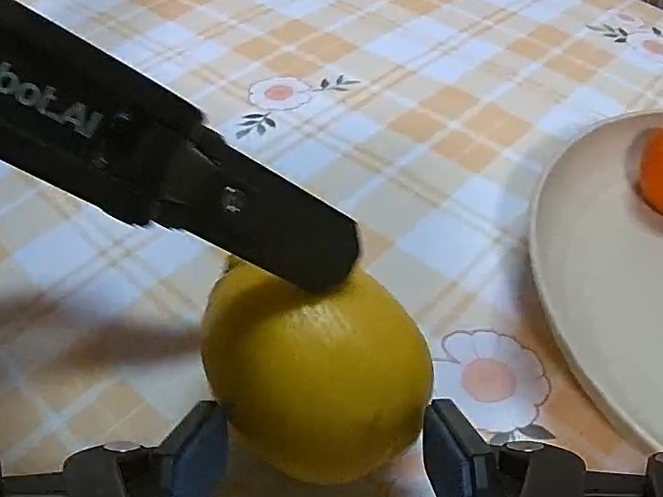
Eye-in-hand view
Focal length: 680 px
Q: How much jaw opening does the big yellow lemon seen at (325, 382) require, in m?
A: Around 0.048 meters.
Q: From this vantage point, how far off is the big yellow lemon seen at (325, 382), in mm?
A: Around 129 millimeters.
